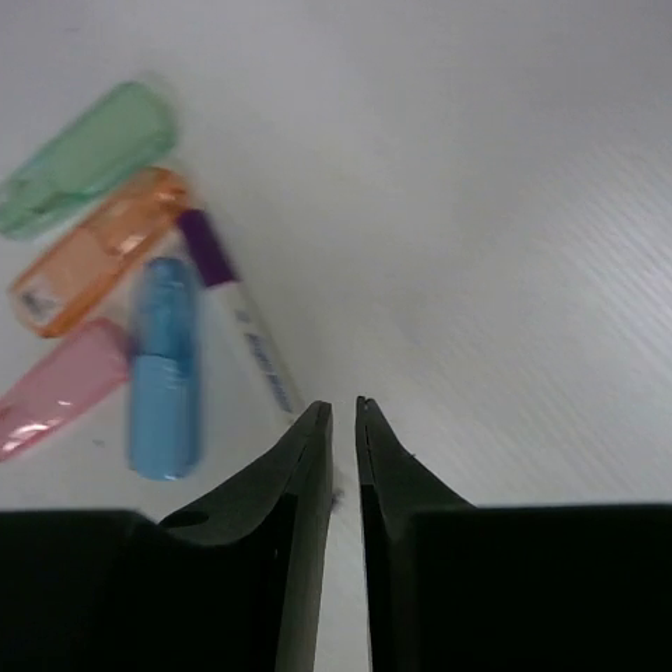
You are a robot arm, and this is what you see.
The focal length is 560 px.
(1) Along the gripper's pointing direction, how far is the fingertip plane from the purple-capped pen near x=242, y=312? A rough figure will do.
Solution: Approx. 2 inches.
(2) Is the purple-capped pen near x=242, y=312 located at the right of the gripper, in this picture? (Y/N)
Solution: N
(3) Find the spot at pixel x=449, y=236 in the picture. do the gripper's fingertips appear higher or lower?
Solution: Lower.
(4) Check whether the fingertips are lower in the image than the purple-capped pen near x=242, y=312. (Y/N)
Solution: Y.
